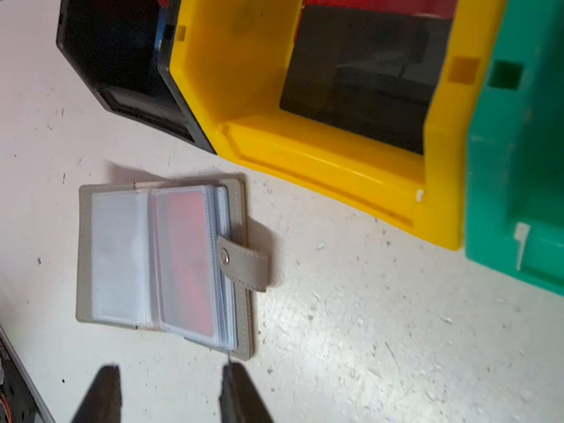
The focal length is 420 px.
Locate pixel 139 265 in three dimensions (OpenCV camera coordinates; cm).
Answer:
(-11.3, 4.0, 32.5)

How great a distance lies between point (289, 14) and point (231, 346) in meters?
0.193

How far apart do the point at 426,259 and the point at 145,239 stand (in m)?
0.197

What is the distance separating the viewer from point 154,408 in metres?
0.339

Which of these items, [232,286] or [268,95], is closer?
[268,95]

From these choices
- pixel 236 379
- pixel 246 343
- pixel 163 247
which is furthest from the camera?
pixel 163 247

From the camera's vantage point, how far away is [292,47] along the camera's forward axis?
0.789 feet

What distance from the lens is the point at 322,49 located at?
231mm

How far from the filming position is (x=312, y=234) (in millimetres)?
250

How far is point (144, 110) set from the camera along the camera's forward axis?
265mm

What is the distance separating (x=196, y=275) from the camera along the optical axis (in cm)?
29.3

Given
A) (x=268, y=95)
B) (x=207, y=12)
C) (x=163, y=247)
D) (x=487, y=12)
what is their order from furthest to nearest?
(x=163, y=247) → (x=268, y=95) → (x=207, y=12) → (x=487, y=12)

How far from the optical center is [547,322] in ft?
0.659

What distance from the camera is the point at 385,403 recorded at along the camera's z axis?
239 mm

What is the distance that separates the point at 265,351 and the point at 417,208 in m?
0.140

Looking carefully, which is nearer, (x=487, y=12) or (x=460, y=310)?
(x=487, y=12)

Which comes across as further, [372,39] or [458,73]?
[372,39]

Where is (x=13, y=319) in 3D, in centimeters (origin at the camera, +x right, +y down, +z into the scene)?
(-33.1, 12.9, 48.2)

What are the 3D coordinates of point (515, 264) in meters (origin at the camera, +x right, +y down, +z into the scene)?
(0.074, 0.015, 0.168)

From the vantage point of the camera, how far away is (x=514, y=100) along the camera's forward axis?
0.125m

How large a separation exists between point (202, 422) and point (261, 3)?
10.25 inches

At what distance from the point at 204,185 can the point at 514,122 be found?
193 millimetres
